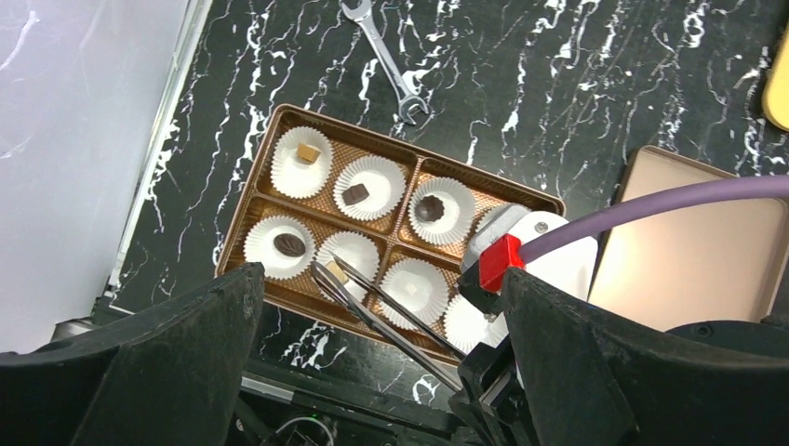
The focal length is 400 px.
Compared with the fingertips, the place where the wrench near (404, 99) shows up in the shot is higher.
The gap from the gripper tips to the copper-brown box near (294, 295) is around 304 millimetres.
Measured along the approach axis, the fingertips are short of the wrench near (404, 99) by 332 millimetres.
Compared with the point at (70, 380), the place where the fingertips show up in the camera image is higher.
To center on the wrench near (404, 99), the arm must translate right.
